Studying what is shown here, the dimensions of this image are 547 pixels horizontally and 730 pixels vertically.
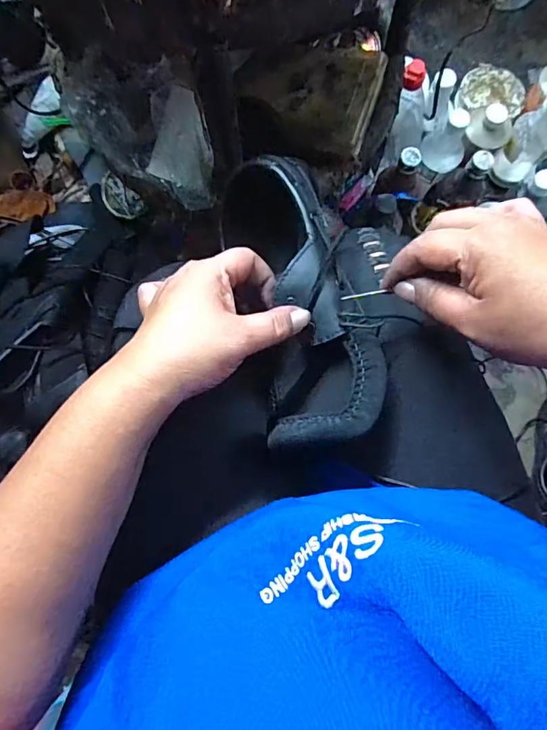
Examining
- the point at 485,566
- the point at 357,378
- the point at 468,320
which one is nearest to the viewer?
the point at 485,566

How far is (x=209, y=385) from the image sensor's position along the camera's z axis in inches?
10.97

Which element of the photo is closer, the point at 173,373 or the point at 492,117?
the point at 173,373

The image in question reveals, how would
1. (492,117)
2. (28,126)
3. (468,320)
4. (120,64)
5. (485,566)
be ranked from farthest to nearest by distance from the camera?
(28,126) > (492,117) > (120,64) > (468,320) > (485,566)

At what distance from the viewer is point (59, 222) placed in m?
0.80

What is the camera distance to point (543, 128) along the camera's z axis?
72.1 centimetres

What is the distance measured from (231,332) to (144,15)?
21.2 cm

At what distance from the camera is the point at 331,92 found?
1.658 feet

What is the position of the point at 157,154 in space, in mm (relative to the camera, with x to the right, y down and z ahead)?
(-123, -221, 499)

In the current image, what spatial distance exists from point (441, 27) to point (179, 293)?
0.93 metres

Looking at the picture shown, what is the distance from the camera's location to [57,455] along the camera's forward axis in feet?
0.79

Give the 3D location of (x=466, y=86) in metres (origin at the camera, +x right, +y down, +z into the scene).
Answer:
(0.321, -0.460, 0.785)

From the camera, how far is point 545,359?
24.6cm

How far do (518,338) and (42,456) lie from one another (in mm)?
254

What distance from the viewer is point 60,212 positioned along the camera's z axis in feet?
2.65

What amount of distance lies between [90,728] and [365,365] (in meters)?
0.23

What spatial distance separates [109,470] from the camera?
247mm

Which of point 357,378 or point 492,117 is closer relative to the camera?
point 357,378

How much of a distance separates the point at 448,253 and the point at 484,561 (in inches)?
6.39

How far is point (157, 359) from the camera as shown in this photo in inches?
10.12

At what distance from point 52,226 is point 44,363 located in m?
0.26

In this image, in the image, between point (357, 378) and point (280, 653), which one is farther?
point (357, 378)

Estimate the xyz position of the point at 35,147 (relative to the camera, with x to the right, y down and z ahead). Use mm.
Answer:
(-406, -371, 807)
